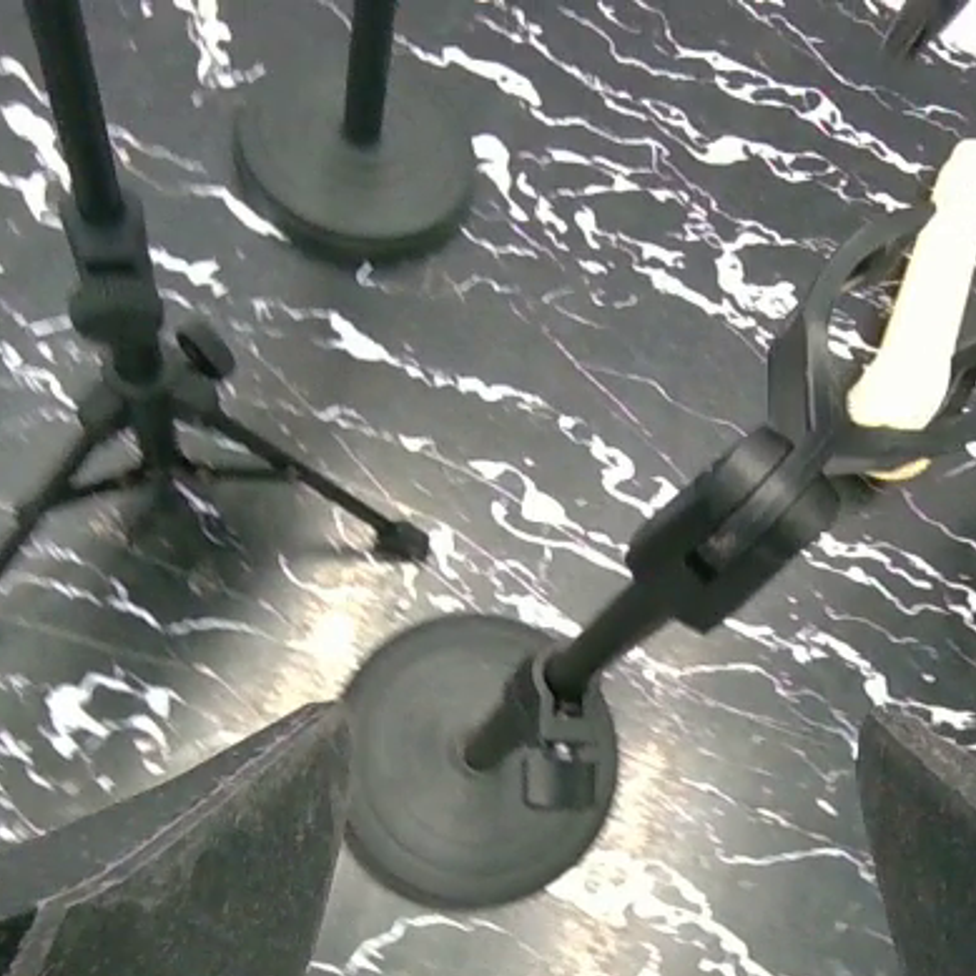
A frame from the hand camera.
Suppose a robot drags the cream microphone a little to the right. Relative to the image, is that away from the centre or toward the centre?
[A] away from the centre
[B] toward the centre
A
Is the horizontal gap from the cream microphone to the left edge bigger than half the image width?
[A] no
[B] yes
B
